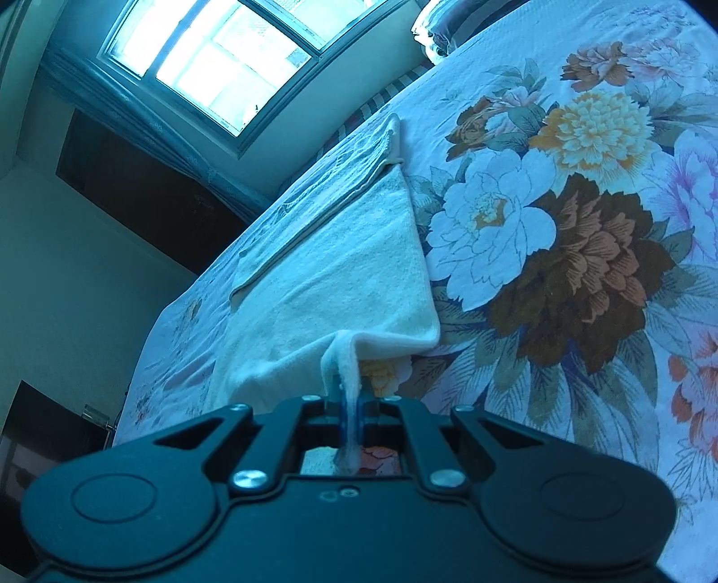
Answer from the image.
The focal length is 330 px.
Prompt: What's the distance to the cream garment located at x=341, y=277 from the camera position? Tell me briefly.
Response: I'd estimate 322 mm.

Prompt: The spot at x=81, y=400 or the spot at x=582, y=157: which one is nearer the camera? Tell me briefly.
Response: It's the spot at x=582, y=157.

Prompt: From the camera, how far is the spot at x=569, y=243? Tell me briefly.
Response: It's about 164 mm away.

